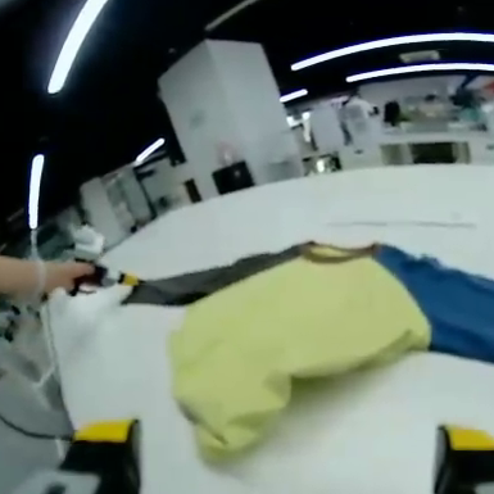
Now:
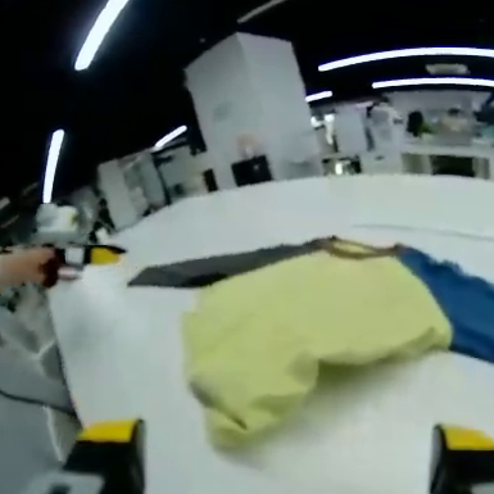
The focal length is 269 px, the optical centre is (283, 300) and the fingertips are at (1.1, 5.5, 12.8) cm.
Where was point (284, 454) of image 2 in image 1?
[270, 464]
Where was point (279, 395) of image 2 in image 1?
[257, 411]
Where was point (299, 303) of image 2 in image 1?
[278, 314]
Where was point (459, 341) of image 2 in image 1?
[439, 340]
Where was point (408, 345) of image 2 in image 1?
[385, 350]
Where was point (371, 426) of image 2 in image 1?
[351, 434]
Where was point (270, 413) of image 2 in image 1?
[249, 429]
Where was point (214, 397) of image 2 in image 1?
[199, 414]
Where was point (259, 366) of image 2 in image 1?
[241, 380]
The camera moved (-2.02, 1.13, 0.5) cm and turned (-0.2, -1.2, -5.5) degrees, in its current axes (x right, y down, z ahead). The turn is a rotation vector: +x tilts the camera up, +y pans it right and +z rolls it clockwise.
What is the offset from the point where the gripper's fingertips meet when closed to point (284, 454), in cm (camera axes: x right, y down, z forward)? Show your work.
Same point in image 1: (270, 464)
Lens distortion: too large to triangulate
Depth by eye ~ 17.4 cm
Right of the camera ~ 0.1 cm
Down from the camera ~ 11.3 cm
Offset = (right, down, depth) - fingertips = (0.1, 11.3, 17.4) - (1.1, 5.5, 12.8) = (-1.0, 5.8, 4.6) cm
Between the fingers? no
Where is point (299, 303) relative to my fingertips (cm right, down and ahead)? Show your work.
Same point in image 1: (278, 314)
Lens distortion: small
With the camera's turn undone = (278, 314) rotated by (0.2, 1.2, 5.5) degrees = (282, 313)
Disparity in x = 282 - 299 = -17 px
Pixels from centre = 282 - 283 = -1 px
Depth = (focal length * move right - pixels from centre * move ahead) / disparity = (269 * (-2.02) - (-1) * 0.5) / (-17) = (-543.38 - (-0.5)) / (-17) = -542.88 / (-17) = 31.9 cm
Right of the camera = (x - centre x) * depth / focal length = (299 - 283) * 31.9 / 269 = 1.9 cm
Down from the camera = (y - centre y) * depth / focal length = (303 - 300) * 31.9 / 269 = 0.4 cm
Offset = (right, down, depth) - fingertips = (1.9, 0.4, 31.9) - (1.1, 5.5, 12.8) = (0.8, -5.1, 19.1) cm
Between the fingers? no
